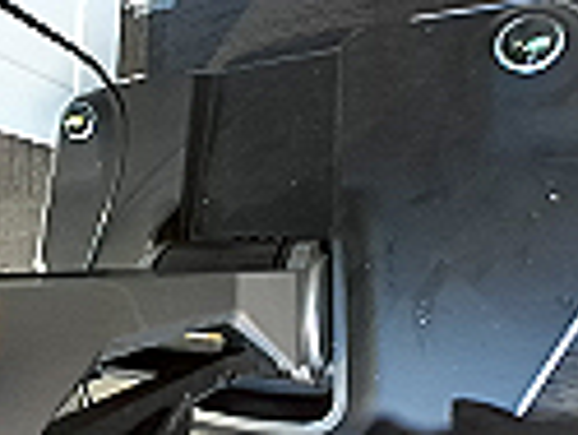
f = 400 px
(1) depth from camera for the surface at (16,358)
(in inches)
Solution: About 4.7 in.
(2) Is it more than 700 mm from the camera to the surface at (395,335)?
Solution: no
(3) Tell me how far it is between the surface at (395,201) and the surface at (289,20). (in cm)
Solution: Just about 42.1 cm.
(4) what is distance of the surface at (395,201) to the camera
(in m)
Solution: I'd estimate 0.429 m.
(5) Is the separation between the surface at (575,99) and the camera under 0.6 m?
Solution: yes
